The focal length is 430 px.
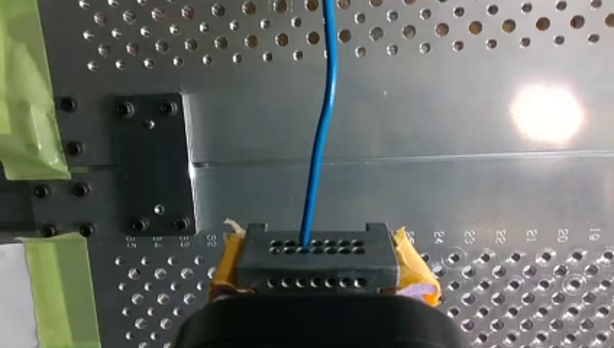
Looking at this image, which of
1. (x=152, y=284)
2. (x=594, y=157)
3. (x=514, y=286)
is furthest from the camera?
(x=152, y=284)

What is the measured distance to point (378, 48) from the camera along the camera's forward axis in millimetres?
277

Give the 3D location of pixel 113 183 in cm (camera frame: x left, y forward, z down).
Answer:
(13.9, 31.1, -0.2)

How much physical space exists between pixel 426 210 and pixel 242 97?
0.477 ft

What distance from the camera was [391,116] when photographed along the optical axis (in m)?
0.285

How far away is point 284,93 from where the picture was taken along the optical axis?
0.288m

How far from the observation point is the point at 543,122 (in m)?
0.277

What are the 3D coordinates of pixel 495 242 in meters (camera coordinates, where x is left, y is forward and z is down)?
(-0.126, 0.296, 0.038)

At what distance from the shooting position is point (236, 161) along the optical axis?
0.985ft

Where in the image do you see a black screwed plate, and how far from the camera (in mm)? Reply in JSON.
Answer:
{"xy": [154, 164], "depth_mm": 302}

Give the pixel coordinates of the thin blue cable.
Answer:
[319, 137]

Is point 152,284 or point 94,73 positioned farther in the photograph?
point 152,284

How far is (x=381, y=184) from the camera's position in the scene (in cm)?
29.4

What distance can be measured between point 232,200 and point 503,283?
19.6 centimetres

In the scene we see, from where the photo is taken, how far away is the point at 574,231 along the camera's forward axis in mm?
289

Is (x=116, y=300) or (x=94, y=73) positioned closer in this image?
(x=94, y=73)

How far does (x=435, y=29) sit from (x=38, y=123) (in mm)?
273

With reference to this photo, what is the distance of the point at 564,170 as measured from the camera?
28.2 centimetres
